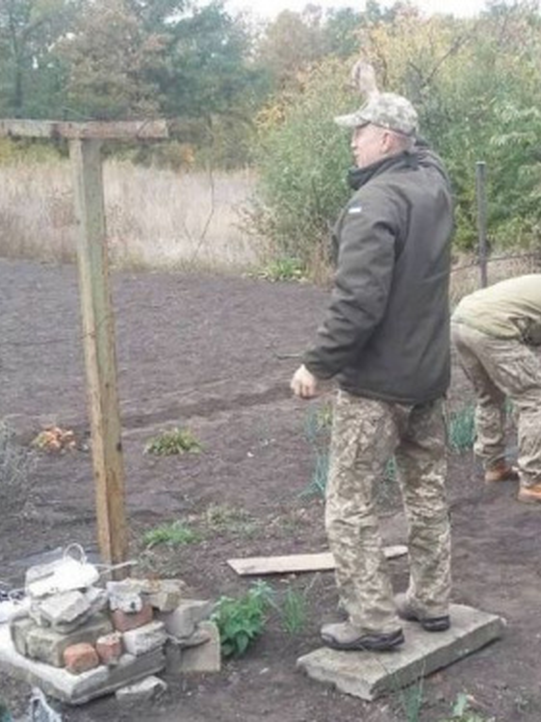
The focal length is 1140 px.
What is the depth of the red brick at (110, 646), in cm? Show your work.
Opposite edges: (108, 633), (108, 665)
Real span ~ 11.2 cm
Span in the image = 665 - 633 = 32 px
Distance from the camera = focal length * real span / span in the image = 1140 * 11.2 / 32 = 399.0 cm
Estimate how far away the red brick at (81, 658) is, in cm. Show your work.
Opposite edges: (62, 658), (99, 658)
Real span ~ 12.4 cm
Span in the image = 99 - 62 = 37 px
Distance from the camera = focal length * real span / span in the image = 1140 * 12.4 / 37 = 382.1 cm
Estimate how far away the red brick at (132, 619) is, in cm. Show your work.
Opposite edges: (111, 622), (153, 613)
Real span ~ 15.1 cm
Span in the image = sqrt((153 - 111)**2 + (622 - 613)**2) = 43 px
Distance from the camera = focal length * real span / span in the image = 1140 * 15.1 / 43 = 400.3 cm
